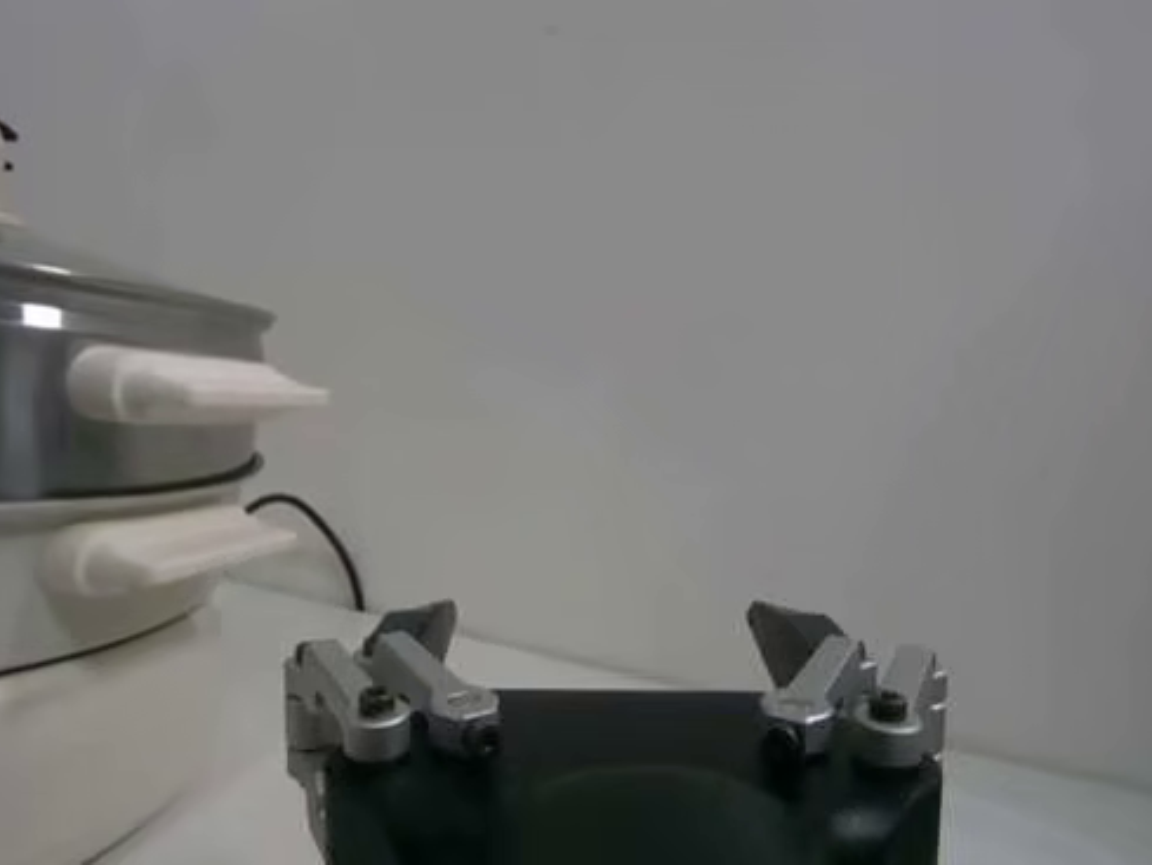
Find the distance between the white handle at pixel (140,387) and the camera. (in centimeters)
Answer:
Around 23.7 cm
